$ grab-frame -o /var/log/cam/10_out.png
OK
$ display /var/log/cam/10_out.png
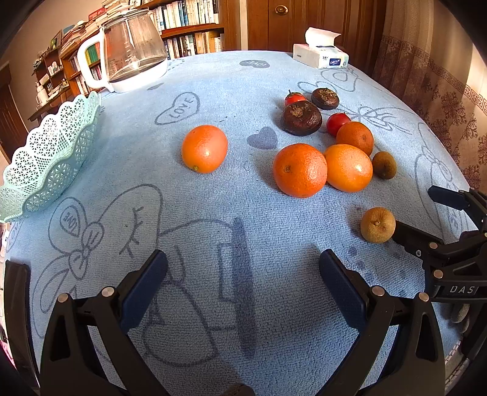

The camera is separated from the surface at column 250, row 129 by 19 centimetres.
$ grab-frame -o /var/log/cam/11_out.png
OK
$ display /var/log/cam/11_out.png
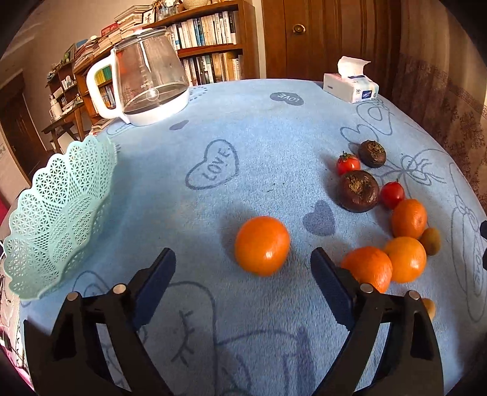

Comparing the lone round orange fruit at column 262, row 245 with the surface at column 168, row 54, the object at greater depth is the surface at column 168, row 54.
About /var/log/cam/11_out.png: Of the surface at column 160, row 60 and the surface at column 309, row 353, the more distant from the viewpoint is the surface at column 160, row 60.
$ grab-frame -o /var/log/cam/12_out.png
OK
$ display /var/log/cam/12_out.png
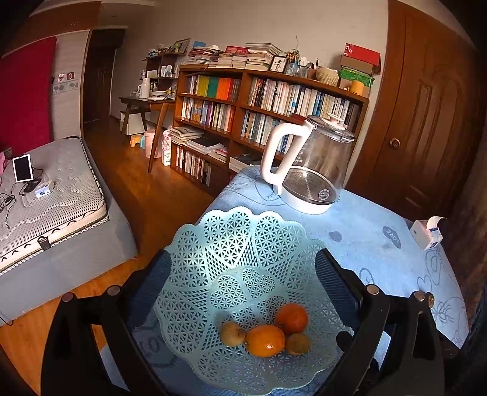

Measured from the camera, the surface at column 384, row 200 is 100 centimetres away.
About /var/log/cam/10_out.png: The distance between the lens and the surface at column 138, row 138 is 19 centimetres.
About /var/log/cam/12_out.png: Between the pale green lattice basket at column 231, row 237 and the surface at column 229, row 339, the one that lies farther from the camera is the pale green lattice basket at column 231, row 237.
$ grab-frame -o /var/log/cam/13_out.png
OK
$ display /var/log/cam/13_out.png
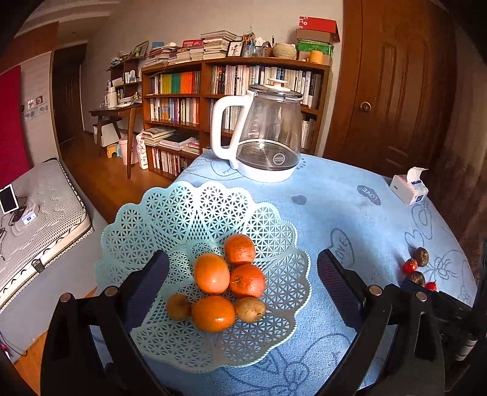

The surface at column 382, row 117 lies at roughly 83 centimetres from the camera.
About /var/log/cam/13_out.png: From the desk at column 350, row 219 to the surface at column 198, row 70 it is 147 centimetres.
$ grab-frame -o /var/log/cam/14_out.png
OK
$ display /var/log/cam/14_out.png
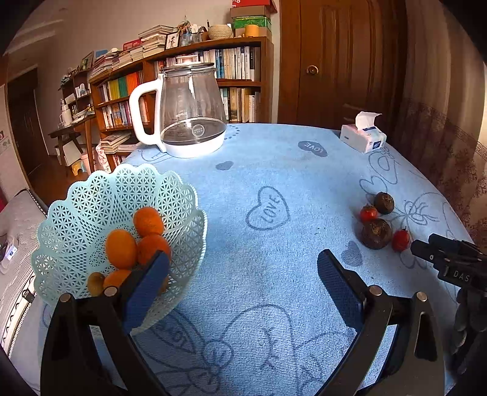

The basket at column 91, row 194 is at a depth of 20 centimetres.
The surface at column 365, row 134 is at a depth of 38 centimetres.
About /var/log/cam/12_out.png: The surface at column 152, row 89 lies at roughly 191 centimetres from the camera.
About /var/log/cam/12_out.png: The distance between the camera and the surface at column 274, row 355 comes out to 14 centimetres.
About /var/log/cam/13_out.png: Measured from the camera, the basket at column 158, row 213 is 22 centimetres away.
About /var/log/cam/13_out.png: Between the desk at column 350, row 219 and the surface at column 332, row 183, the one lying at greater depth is the surface at column 332, row 183.
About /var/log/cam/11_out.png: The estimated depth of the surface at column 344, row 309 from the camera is 6 centimetres.
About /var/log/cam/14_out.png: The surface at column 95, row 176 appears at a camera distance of 20 centimetres.
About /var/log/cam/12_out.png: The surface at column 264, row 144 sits 128 centimetres from the camera.
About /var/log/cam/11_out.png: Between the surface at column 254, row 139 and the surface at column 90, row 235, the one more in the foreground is the surface at column 90, row 235.
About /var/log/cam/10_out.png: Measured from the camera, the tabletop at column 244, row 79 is 27 centimetres away.
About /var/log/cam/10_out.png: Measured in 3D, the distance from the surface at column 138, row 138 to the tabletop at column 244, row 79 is 19 centimetres.
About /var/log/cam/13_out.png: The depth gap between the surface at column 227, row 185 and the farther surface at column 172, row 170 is 142 centimetres.
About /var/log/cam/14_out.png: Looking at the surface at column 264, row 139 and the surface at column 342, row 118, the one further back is the surface at column 342, row 118.
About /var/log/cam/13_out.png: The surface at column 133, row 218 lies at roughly 19 centimetres from the camera.
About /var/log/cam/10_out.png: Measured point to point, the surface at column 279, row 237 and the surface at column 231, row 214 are 4 centimetres apart.
